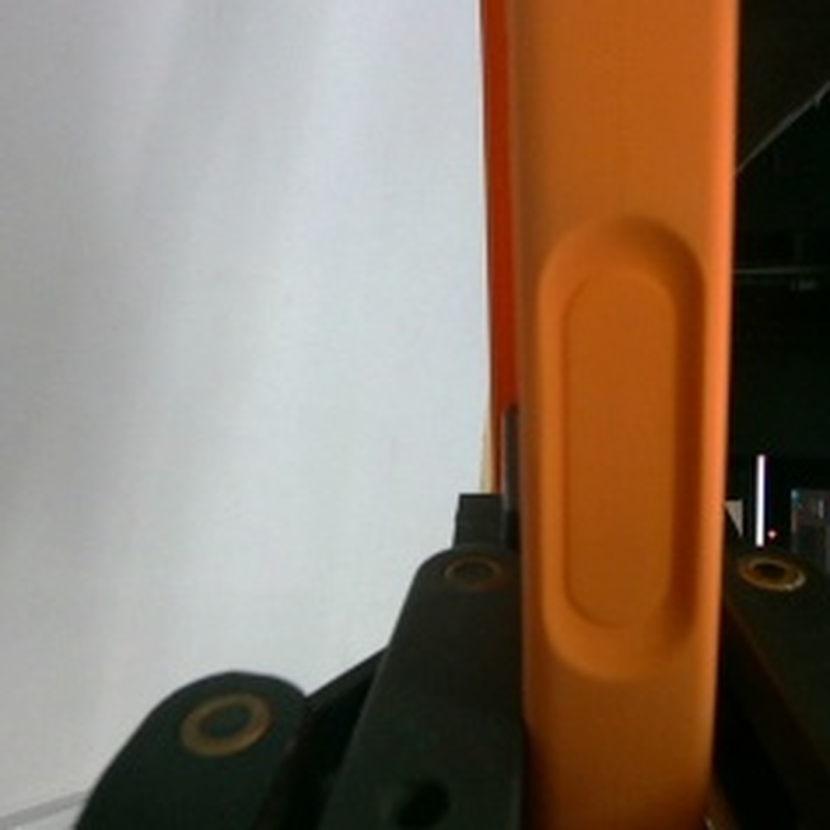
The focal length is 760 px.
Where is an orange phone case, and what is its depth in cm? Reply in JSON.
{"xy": [625, 50], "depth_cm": 4.2}
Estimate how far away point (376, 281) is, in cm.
33.5
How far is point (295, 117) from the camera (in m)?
0.268
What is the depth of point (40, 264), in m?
0.169
